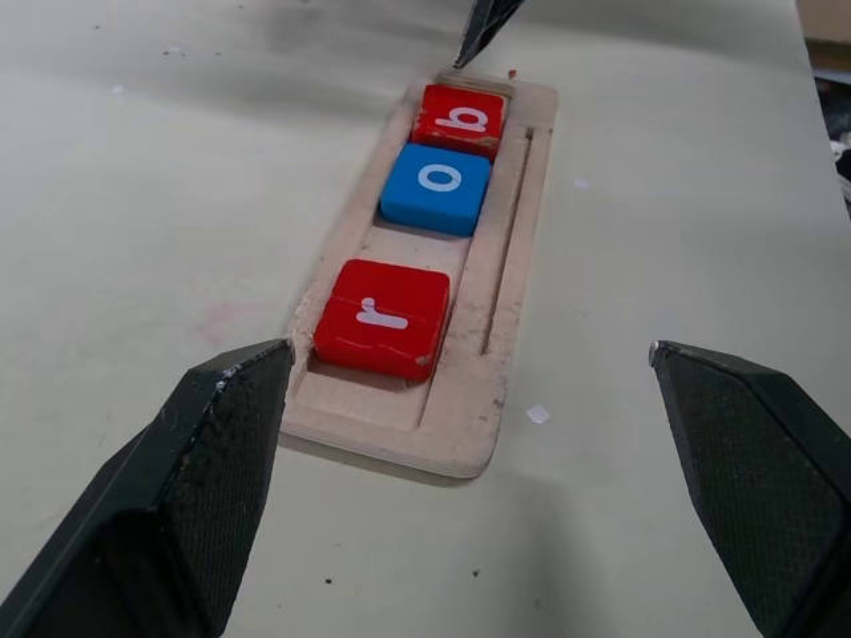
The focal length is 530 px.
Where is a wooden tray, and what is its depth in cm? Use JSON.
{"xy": [435, 425], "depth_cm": 13.0}
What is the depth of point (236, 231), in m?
0.172
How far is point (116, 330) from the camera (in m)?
0.149
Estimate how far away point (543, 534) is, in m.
0.122
